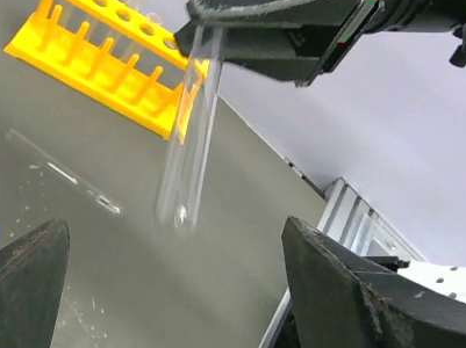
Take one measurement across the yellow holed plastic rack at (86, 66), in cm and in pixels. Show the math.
Actual size ~ 11.4 cm
Opposite edges: (85, 93), (130, 10)
Size in the image = sqrt((130 - 85)**2 + (93 - 10)**2) = 94 px
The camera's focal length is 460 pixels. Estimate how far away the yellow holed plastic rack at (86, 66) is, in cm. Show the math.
Distance = focal length * actual size / size in the image = 460 * 11.4 / 94 = 55.8 cm
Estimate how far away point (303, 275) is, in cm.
12.4
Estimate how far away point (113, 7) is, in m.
0.53
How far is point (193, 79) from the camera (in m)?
0.20
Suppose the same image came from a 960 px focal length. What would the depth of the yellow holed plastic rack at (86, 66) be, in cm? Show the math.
Distance = focal length * actual size / size in the image = 960 * 11.4 / 94 = 116.4 cm
